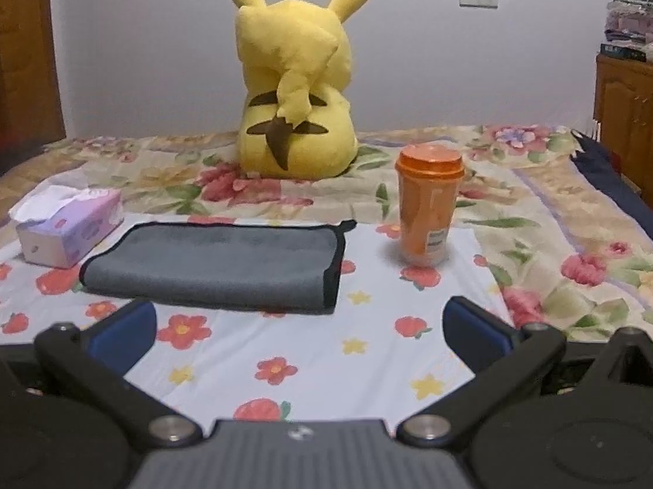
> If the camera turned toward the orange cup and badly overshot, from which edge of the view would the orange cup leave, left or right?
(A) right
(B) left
(B)
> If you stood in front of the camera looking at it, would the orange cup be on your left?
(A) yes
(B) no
(A)
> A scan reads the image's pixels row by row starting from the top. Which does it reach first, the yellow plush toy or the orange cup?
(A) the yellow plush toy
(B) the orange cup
(A)
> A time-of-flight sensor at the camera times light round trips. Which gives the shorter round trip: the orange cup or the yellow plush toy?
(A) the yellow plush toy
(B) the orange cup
(B)
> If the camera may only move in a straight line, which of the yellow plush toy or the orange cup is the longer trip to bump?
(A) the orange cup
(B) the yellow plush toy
(B)
